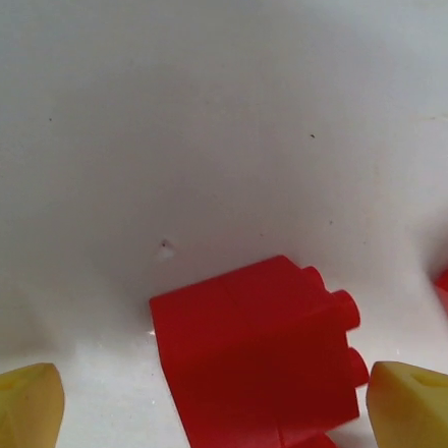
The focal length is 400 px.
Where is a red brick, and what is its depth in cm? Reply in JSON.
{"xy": [257, 368], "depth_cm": 8.1}
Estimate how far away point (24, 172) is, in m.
0.092
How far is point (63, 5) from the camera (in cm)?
8.4
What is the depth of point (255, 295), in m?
0.093
